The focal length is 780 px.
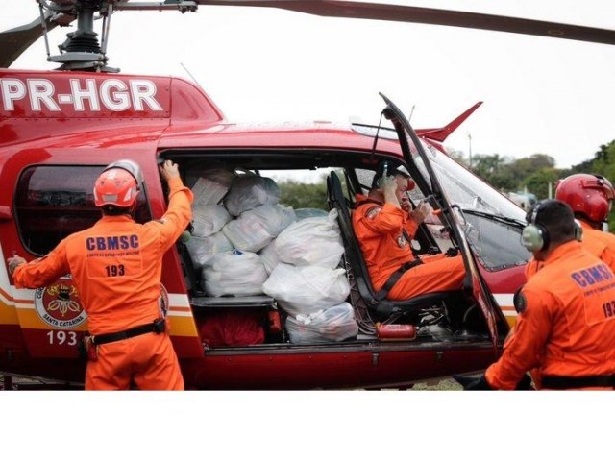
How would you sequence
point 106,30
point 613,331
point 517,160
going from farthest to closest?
point 517,160
point 106,30
point 613,331

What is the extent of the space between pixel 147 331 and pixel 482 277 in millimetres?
2304

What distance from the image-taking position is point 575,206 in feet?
16.3

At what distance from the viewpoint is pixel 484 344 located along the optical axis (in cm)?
546

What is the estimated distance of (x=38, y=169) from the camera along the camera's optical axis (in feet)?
17.7

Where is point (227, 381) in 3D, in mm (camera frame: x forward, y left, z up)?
(5500, 566, -1068)

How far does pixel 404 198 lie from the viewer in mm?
6078

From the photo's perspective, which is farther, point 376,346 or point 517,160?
point 517,160

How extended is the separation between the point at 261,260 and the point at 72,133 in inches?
67.6

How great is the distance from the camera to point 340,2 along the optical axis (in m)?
5.09

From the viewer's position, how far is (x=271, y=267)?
5895mm

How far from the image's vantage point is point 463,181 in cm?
589

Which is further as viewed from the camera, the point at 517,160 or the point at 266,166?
the point at 517,160

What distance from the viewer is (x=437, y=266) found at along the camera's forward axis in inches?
225

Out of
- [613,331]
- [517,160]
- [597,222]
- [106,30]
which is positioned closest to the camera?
[613,331]

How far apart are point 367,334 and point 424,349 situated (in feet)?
1.49

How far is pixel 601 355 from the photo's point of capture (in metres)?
3.83

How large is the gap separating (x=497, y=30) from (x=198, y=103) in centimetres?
238

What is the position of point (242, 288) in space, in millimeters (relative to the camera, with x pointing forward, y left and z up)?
(5730, 477, -427)

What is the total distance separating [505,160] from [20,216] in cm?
7156

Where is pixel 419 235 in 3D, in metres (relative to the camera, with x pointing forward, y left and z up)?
(7.20, -1.03, -0.05)

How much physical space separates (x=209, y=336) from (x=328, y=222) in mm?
1223

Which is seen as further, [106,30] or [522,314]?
[106,30]
